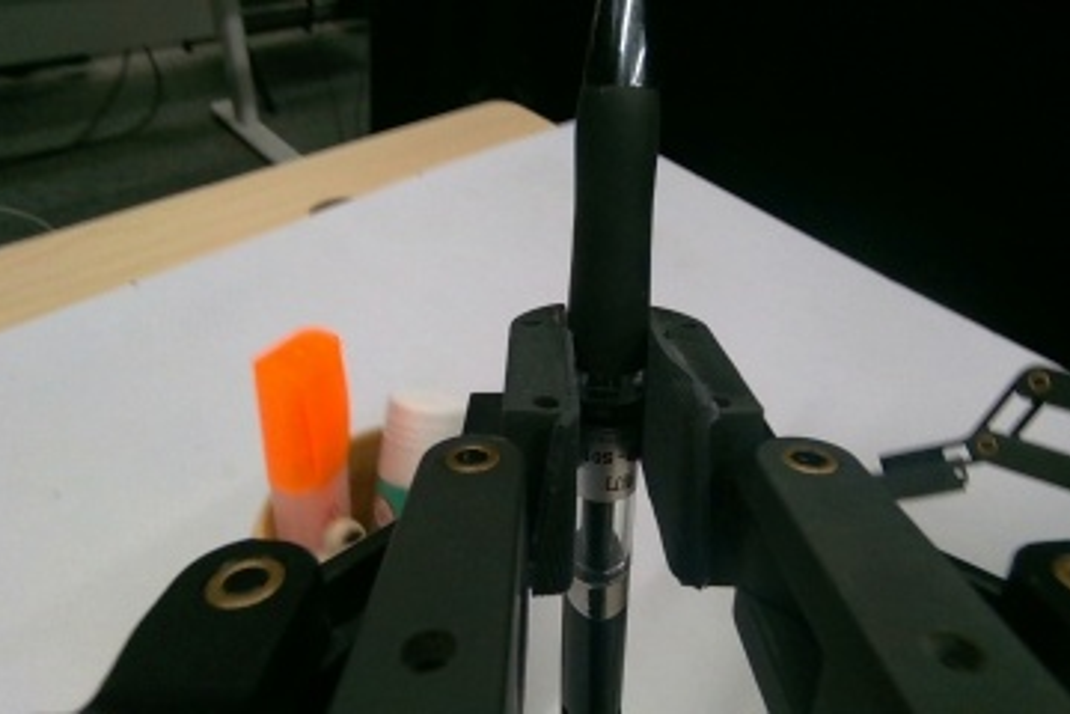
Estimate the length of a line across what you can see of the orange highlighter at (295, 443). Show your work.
True size ~ 2.2 cm
Edge pixels: (263, 448), (348, 437)
Apparent size = sqrt((348 - 263)**2 + (448 - 437)**2) = 86 px
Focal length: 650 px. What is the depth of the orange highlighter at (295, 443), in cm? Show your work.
Depth = focal length * true size / apparent size = 650 * 2.2 / 86 = 16.6 cm
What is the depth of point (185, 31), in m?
1.407
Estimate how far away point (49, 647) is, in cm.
22.1
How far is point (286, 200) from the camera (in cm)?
45.7
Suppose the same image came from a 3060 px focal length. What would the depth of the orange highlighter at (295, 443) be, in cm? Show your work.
Depth = focal length * true size / apparent size = 3060 * 2.2 / 86 = 78.3 cm
